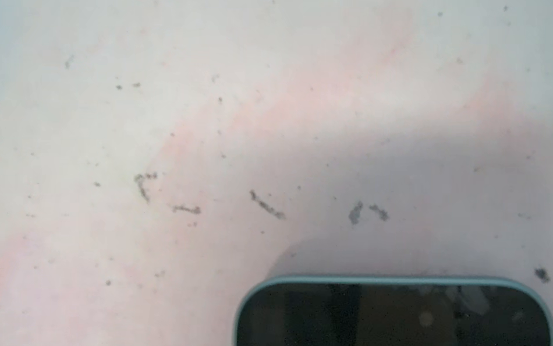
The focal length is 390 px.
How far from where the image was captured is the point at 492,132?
0.288ft

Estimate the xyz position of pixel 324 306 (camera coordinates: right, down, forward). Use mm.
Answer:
(11, 28, 84)

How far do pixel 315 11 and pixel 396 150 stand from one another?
0.124ft

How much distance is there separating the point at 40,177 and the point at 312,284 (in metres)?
0.075

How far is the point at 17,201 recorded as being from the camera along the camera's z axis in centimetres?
12.0

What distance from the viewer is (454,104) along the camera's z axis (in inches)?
3.60

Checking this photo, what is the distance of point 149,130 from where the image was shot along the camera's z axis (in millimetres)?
113

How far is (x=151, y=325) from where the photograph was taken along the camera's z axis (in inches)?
4.17

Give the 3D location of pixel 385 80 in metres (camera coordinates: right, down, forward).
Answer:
(0.027, -0.021, 0.097)

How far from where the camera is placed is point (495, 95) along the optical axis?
0.089 metres

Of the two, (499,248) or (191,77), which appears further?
(191,77)

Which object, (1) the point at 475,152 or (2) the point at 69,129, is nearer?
(1) the point at 475,152

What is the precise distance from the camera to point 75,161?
0.117 m

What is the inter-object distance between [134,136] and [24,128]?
28 mm

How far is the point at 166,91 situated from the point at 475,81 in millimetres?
77

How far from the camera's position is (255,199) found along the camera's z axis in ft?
0.337

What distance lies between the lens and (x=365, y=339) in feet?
0.264

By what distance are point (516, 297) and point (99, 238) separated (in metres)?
0.102

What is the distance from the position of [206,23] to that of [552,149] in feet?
0.296

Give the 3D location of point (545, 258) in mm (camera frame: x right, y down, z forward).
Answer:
(64, 18, 80)
